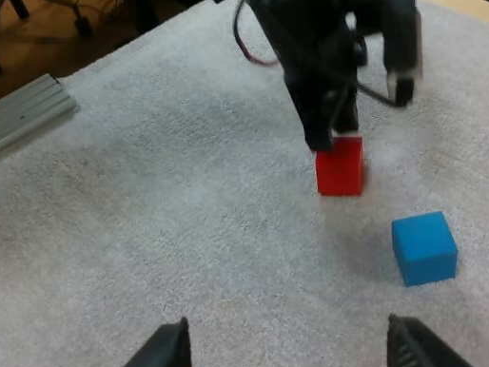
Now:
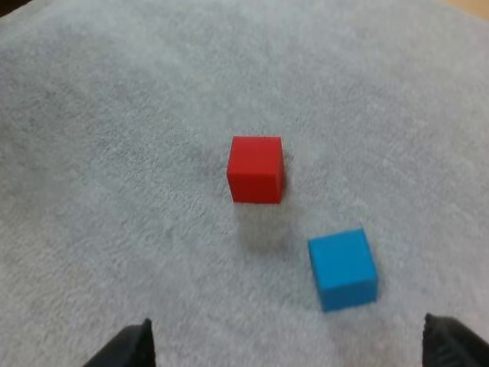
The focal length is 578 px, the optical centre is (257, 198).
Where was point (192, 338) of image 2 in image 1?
[290, 307]
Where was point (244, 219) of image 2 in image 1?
[330, 211]
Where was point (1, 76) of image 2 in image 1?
[112, 102]
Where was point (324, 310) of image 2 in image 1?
[407, 285]
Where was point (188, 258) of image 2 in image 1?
[283, 243]
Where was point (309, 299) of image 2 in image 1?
[393, 275]
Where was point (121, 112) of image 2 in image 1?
[216, 128]
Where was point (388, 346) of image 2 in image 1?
[468, 313]
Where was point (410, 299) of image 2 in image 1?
[486, 275]
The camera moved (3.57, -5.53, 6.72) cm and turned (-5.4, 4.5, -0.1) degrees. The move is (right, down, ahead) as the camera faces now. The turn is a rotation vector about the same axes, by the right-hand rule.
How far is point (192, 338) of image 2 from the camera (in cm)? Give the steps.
Match in image 1: (290, 307)
Lens distortion: small
With the camera's turn undone = (290, 307) rotated by (5.4, -4.5, 0.1) degrees = (244, 251)
Parallax in y = 251 - 338 = -87 px
Pixels from centre = 251 - 198 = 53 px
Depth = (focal length × move down - pixels from centre × move ahead) / parallax = (578 × (-5.53) - 53 × 6.72) / (-87) = (-3196.34 - 356.16) / (-87) = -3552.5 / (-87) = 40.8 cm
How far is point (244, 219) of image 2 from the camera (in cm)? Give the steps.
Match in image 1: (330, 211)
Lens distortion: small
With the camera's turn undone = (330, 211) rotated by (5.4, -4.5, 0.1) degrees = (284, 157)
Parallax in y = 157 - 219 = -62 px
Pixels from centre = 157 - 198 = -41 px
Depth = (focal length × move down - pixels from centre × move ahead) / parallax = (578 × (-5.53) - (-41) × 6.72) / (-62) = (-3196.34 - (-275.52)) / (-62) = -2920.82 / (-62) = 47.1 cm
